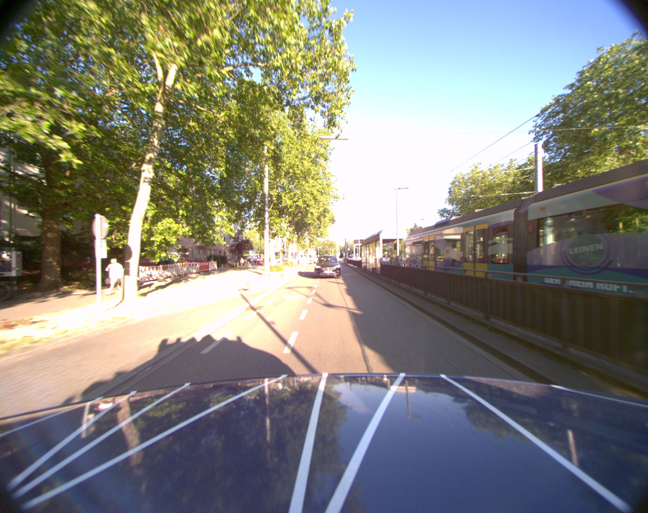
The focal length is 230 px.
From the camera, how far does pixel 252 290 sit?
37.0 feet

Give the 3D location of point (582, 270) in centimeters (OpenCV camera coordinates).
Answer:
(572, 31, 501)

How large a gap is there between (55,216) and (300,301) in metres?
10.9

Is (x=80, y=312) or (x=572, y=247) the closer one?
(x=572, y=247)

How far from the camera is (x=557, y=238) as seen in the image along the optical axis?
18.1ft

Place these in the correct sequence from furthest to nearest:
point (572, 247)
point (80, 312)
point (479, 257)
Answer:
point (479, 257)
point (80, 312)
point (572, 247)

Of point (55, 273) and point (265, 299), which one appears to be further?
point (55, 273)

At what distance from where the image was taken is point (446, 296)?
5.82m

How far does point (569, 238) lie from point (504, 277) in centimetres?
233

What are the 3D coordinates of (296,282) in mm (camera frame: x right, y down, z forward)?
(-1759, 1689, 14827)

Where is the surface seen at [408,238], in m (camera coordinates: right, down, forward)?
(6.14, -1.28, 16.55)

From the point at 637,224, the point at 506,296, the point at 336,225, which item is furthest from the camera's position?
the point at 336,225

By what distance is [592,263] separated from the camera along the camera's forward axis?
4812mm

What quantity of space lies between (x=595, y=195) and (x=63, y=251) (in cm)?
2083

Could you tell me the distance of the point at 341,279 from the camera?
637 inches

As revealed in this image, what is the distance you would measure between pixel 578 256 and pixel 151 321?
10223mm

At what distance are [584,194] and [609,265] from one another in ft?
5.65

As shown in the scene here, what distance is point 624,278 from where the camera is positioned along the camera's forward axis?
4285 millimetres

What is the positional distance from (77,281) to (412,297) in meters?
17.3

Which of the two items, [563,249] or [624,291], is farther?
[563,249]

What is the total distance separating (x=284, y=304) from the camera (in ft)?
26.9

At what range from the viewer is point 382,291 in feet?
33.8

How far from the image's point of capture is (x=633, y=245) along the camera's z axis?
4146 millimetres
